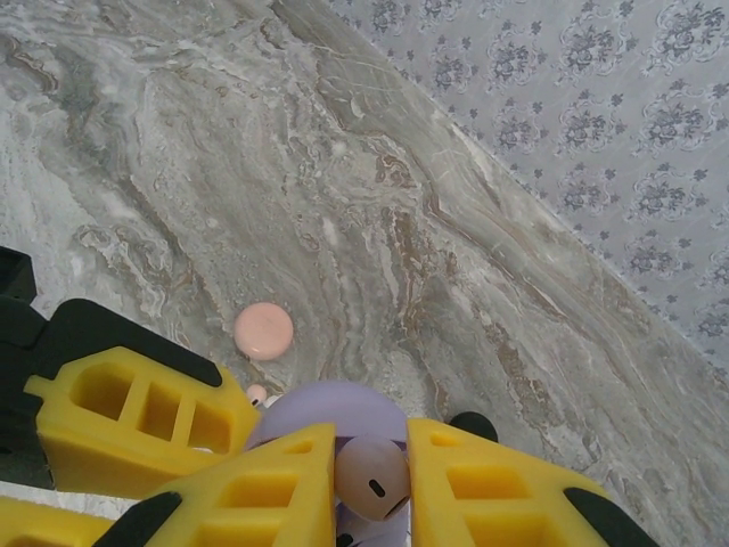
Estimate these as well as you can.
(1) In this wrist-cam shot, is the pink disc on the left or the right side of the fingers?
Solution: Going by the photo, left.
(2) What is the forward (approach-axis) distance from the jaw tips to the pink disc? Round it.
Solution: That'd be 25 cm.
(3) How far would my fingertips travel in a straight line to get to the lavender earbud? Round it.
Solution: About 1 cm from the lavender earbud.
